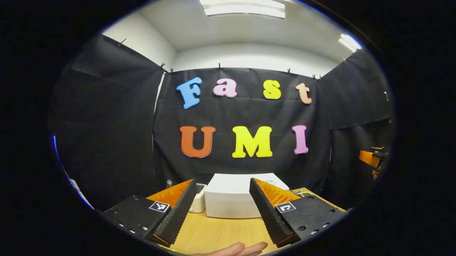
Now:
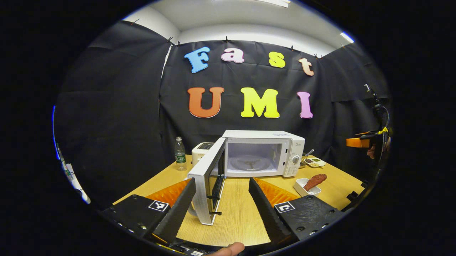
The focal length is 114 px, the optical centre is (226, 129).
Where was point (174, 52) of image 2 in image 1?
[167, 82]
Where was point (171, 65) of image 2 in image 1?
[164, 97]
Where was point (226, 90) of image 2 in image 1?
[217, 130]
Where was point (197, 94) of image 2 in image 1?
[189, 133]
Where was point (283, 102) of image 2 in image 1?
[277, 140]
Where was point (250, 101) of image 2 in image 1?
[242, 141]
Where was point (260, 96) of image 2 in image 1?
[253, 135]
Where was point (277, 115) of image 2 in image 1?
[270, 154]
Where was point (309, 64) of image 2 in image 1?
[307, 89]
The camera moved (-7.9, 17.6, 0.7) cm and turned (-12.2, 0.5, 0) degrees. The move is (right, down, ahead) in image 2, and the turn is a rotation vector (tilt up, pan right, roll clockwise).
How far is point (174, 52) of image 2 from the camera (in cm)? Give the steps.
Match in image 1: (167, 82)
Lens distortion: too large to triangulate
Estimated depth ≈ 83.0 cm
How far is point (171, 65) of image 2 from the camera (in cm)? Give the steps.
Match in image 1: (164, 97)
Lens distortion: too large to triangulate
Estimated depth ≈ 84.8 cm
